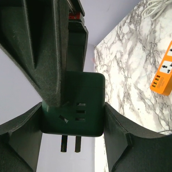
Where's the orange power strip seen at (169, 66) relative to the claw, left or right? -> Right
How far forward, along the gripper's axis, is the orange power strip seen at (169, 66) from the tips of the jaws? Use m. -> Around 0.217 m
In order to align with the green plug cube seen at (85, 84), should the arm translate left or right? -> Right
